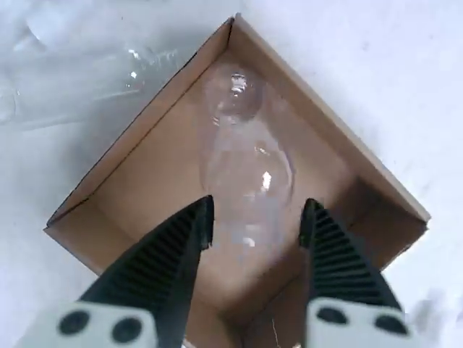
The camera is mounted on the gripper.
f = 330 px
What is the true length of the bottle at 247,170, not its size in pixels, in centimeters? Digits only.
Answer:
12.5
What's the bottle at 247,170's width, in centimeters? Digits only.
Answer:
5.8
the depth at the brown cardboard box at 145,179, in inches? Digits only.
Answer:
8.9
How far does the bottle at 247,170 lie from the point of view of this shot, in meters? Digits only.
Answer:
0.229
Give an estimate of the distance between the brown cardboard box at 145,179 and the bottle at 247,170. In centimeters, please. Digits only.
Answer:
7.1
